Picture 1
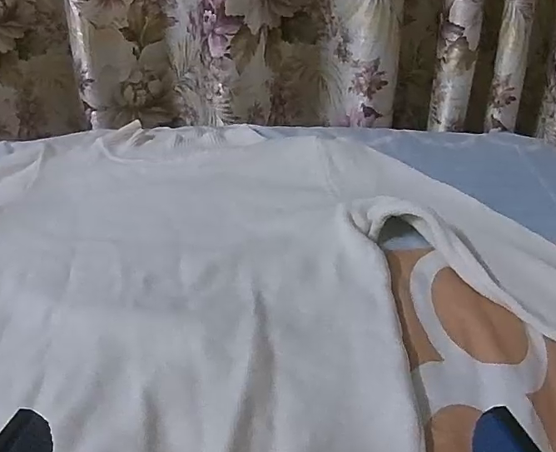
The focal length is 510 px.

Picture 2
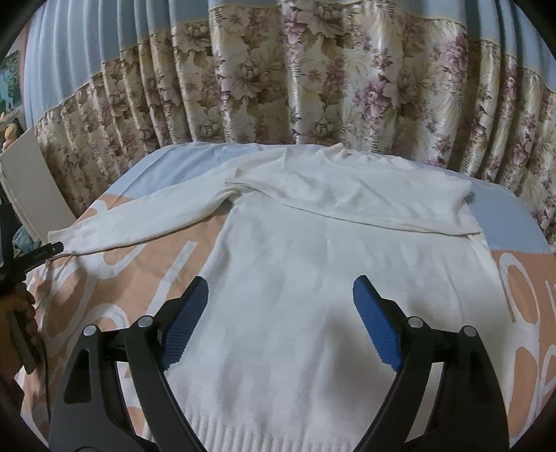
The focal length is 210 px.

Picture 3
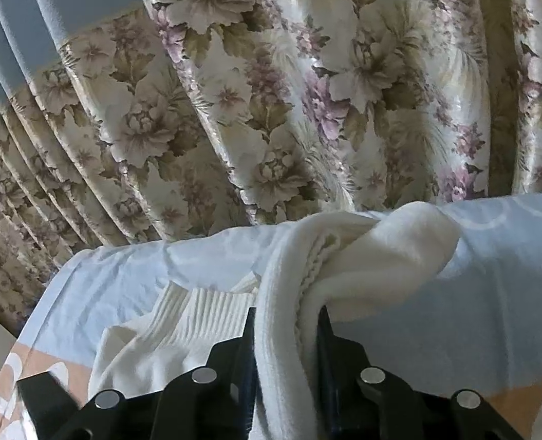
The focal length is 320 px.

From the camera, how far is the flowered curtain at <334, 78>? 409 mm
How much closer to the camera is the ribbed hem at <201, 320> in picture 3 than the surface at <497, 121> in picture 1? 405 mm
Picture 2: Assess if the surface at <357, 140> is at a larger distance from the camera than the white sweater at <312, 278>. yes
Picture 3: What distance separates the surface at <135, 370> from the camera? 286 mm
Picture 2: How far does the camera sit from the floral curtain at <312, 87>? 514 mm
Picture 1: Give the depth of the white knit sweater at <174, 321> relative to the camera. 345 mm
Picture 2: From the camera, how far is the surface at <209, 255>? 240 mm
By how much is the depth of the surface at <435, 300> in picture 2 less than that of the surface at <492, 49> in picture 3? 196 mm
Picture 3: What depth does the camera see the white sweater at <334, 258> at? 134 mm
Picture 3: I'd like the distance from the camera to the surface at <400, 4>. 380 mm
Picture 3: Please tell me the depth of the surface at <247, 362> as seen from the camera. 82 mm
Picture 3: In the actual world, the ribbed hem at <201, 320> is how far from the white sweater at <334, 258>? 249 mm
